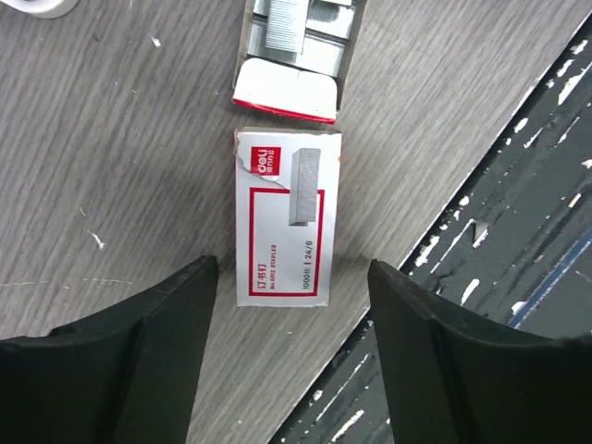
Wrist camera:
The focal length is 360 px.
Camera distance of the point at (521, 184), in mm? 152 mm
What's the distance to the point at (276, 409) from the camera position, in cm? 17.7 cm
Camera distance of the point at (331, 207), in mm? 132 mm
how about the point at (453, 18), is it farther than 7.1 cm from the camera Yes
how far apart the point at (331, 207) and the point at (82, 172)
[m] 0.095 m
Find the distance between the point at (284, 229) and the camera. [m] 0.133 m
